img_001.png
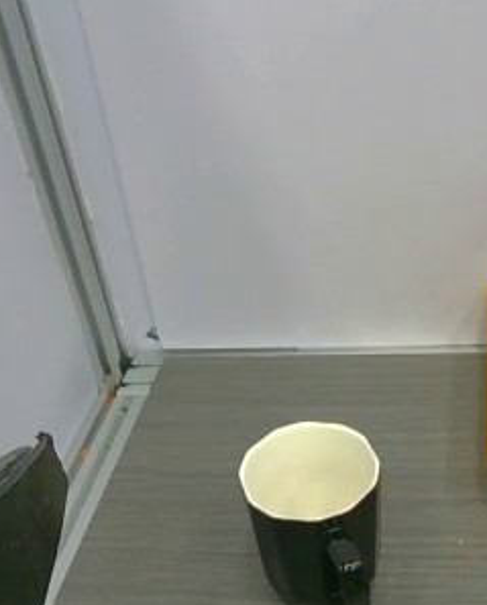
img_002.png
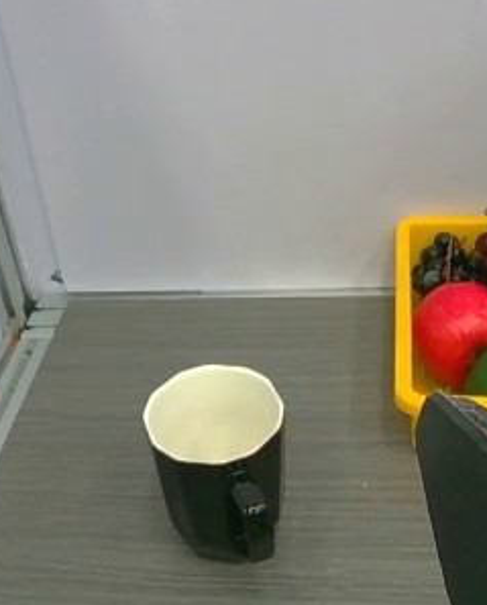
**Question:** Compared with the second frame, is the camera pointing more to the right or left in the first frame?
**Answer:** left

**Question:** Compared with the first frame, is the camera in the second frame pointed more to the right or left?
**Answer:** right

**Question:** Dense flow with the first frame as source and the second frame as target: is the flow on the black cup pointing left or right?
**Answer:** left

